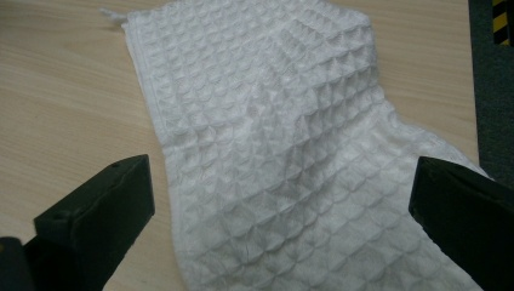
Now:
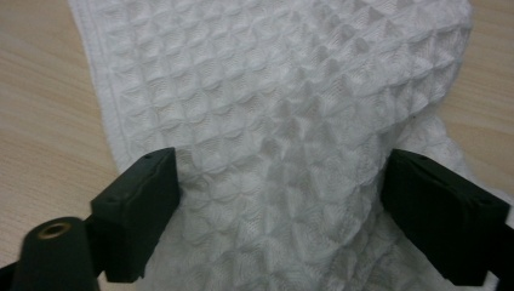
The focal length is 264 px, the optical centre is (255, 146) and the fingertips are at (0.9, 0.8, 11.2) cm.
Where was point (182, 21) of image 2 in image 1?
[197, 45]
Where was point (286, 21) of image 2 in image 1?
[264, 42]
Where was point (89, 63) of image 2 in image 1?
[137, 73]
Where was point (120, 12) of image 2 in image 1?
[158, 43]
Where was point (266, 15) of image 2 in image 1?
[250, 39]
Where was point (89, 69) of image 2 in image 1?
[137, 77]
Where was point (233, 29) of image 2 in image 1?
[229, 48]
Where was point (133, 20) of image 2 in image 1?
[166, 47]
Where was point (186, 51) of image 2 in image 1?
[199, 62]
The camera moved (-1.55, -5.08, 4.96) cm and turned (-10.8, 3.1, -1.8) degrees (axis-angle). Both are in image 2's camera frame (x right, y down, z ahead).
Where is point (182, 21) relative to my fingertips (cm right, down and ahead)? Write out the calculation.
Same point in image 1: (197, 45)
Lens distortion: small
With the camera's turn undone = (197, 45) rotated by (10.8, -3.1, 1.8) degrees = (180, -22)
Disparity in y = -22 − 21 = -43 px
Pixels from centre = -22 − 146 = -168 px
Depth = (focal length × move down − pixels from centre × move ahead) ÷ disparity = (264 × (-5.08) − (-168) × 4.96) ÷ (-43) = (-1341.12 − (-833.28)) ÷ (-43) = -507.84 ÷ (-43) = 11.8 cm
Right of the camera = (x − centre x) × depth ÷ focal length = (182 − 255) × 11.8 ÷ 264 = -3.3 cm
Down from the camera = (y − centre y) × depth ÷ focal length = (21 − 146) × 11.8 ÷ 264 = -5.6 cm
Offset = (right, down, depth) − fingertips = (-3.3, -5.6, 11.8) − (0.9, 0.8, 11.2) = (-4.2, -6.4, 0.6) cm
Between the fingers? no
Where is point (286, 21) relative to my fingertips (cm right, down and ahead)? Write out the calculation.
Same point in image 1: (264, 42)
Lens distortion: small
With the camera's turn undone = (264, 42) rotated by (10.8, -3.1, 1.8) degrees = (254, -21)
Disparity in y = -21 − 21 = -42 px
Pixels from centre = -21 − 146 = -167 px
Depth = (focal length × move down − pixels from centre × move ahead) ÷ disparity = (264 × (-5.08) − (-167) × 4.96) ÷ (-42) = (-1341.12 − (-828.32)) ÷ (-42) = -512.8 ÷ (-42) = 12.2 cm
Right of the camera = (x − centre x) × depth ÷ focal length = (286 − 255) × 12.2 ÷ 264 = 1.4 cm
Down from the camera = (y − centre y) × depth ÷ focal length = (21 − 146) × 12.2 ÷ 264 = -5.8 cm
Offset = (right, down, depth) − fingertips = (1.4, -5.8, 12.2) − (0.9, 0.8, 11.2) = (0.5, -6.6, 1.0) cm
Between the fingers? no
